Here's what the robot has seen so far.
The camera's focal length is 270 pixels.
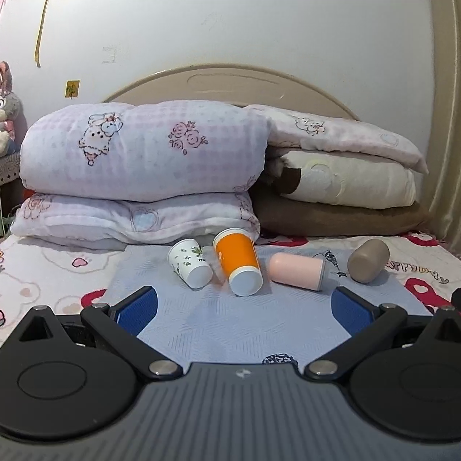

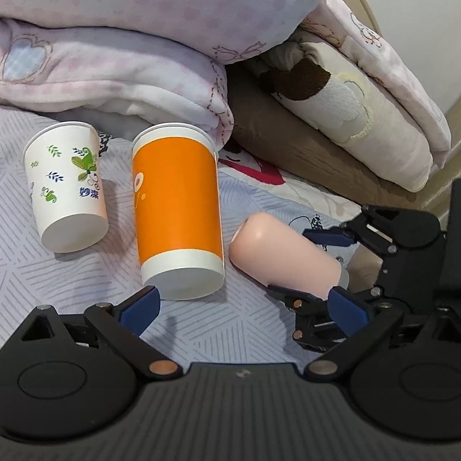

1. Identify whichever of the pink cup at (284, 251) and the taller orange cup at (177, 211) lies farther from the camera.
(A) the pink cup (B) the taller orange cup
A
